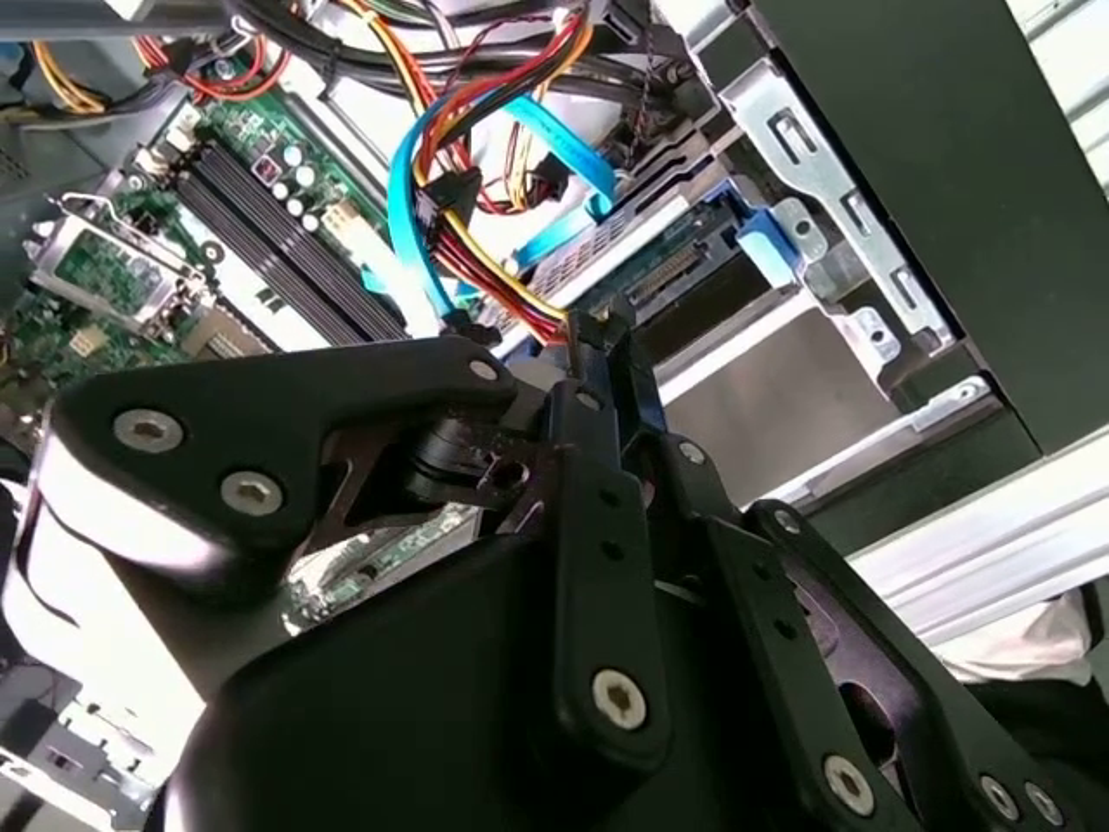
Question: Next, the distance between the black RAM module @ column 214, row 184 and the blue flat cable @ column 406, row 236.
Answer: 20.8 cm.

